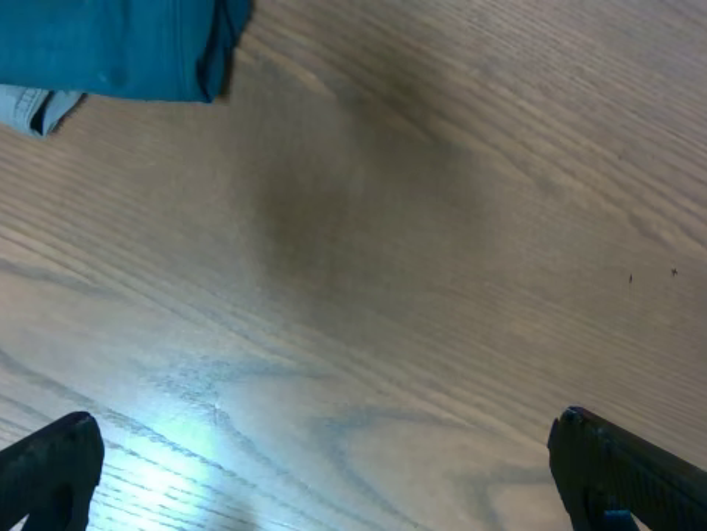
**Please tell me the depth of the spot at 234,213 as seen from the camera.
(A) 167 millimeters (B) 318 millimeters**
(B) 318 millimeters

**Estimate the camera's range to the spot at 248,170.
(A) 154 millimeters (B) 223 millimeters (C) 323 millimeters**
(C) 323 millimeters

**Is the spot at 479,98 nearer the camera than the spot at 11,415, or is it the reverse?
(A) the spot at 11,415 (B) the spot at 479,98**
(A) the spot at 11,415

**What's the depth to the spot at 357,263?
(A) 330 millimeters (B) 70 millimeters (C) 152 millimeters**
(A) 330 millimeters

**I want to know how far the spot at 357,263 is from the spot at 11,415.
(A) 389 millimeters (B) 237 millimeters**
(B) 237 millimeters

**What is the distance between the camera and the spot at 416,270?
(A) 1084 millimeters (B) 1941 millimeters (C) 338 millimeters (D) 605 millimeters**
(C) 338 millimeters

